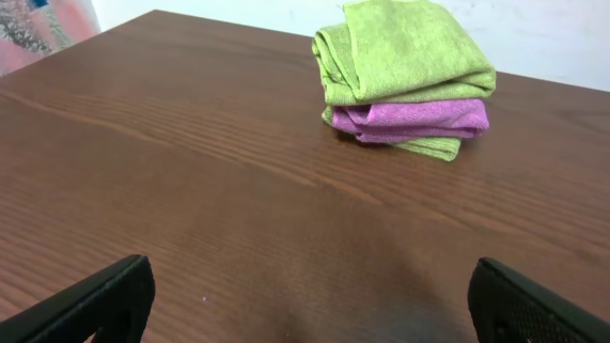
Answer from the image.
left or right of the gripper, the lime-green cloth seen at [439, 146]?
right
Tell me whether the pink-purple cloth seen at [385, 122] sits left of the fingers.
no
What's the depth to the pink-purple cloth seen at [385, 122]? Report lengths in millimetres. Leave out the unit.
321
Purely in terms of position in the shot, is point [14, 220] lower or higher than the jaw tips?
higher
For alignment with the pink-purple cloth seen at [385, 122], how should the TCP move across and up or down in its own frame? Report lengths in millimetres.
right 71 and down 45
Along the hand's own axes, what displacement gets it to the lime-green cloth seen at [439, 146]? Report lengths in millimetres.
right 136, down 82 and forward 255
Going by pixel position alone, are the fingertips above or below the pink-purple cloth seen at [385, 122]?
below
